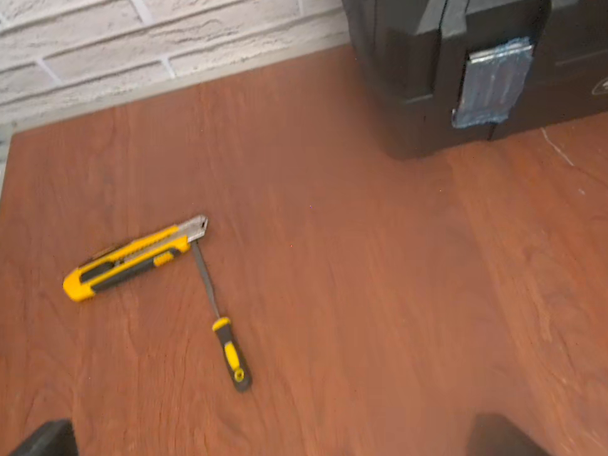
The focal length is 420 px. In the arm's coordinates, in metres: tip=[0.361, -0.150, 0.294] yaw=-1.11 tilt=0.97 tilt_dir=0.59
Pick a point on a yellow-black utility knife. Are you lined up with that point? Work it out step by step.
Yellow-black utility knife: pixel (120, 264)
Where the gripper would land, going straight down: (346, 426)
Gap right in the picture ≈ -0.220 m
Gap up in the picture ≈ 0.138 m
Picture right, in the arm's axes = (cos(yaw), sin(yaw)) = (cos(-1.11), sin(-1.11)) = (0.445, -0.896)
Picture up, in the arm's axes = (-sin(yaw), cos(yaw)) = (0.896, 0.445)
Move = gap right × picture right + gap up × picture up = -0.220 × (0.445, -0.896) + 0.138 × (0.896, 0.445) = (0.026, 0.259) m
Goal = tip + move = (0.361, -0.150) + (0.026, 0.259) = (0.387, 0.109) m
Distance to move = √(0.026² + 0.259²) = 0.260 m
Lined up (within 0.02 m)? 0.260 ≥ 0.02, so no
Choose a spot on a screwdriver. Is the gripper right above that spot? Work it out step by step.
Screwdriver: pixel (237, 367)
Where the gripper would land, going straight down: (346, 426)
Gap right in the picture ≈ -0.093 m
Gap up in the picture ≈ 0.043 m
Picture right, in the arm's axes = (cos(yaw), sin(yaw)) = (cos(-1.11), sin(-1.11)) = (0.445, -0.896)
Picture up, in the arm's axes = (-sin(yaw), cos(yaw)) = (0.896, 0.445)
Move = gap right × picture right + gap up × picture up = -0.093 × (0.445, -0.896) + 0.043 × (0.896, 0.445) = (-0.003, 0.102) m
Goal = tip + move = (0.361, -0.150) + (-0.003, 0.102) = (0.358, -0.048) m
Distance to move = √((-0.003)² + 0.102²) = 0.102 m
Lined up (within 0.02 m)? 0.102 ≥ 0.02, so no
